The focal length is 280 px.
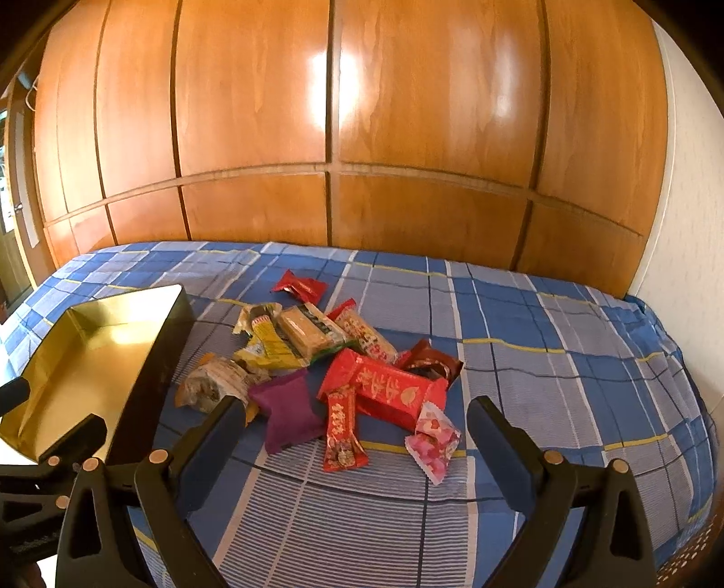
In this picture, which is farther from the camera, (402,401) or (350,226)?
(350,226)

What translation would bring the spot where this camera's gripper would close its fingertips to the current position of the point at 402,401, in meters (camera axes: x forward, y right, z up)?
(0.104, 0.039, -0.038)

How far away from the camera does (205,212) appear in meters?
0.55

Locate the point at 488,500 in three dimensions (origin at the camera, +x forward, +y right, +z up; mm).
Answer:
(169, 106, -148)

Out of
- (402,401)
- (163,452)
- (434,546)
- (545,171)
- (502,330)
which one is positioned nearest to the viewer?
(163,452)

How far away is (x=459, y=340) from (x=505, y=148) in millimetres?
362

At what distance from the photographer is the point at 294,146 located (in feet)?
1.46

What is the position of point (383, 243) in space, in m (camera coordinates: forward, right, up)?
(0.540, 0.053, 0.144)

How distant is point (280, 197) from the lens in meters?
0.51

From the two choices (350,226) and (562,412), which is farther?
(350,226)

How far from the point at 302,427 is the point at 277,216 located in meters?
0.46

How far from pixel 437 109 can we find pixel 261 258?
16.36 inches

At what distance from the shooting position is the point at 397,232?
52.2cm

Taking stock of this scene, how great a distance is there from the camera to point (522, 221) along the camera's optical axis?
0.45 meters

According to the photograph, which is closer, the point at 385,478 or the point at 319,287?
the point at 385,478

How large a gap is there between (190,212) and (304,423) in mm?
604

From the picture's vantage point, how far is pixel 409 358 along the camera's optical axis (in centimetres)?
28.1

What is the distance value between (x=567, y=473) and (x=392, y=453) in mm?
179

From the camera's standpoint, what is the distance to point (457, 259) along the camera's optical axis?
1.738ft

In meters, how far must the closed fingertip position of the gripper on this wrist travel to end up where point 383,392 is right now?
0.12

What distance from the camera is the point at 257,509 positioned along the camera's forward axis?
163 mm

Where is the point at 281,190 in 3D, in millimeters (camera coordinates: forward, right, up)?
(505, -150, 253)

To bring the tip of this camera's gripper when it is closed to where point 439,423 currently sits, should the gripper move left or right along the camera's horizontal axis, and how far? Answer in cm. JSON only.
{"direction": "right", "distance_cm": 6.6}

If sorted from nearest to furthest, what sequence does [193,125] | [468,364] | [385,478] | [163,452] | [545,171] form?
[163,452], [385,478], [468,364], [545,171], [193,125]

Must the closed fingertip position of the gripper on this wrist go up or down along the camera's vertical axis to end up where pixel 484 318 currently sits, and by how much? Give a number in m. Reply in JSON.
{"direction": "up", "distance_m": 0.033}

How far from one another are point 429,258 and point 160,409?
0.49 meters

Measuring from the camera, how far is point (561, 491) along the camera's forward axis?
0.05 m
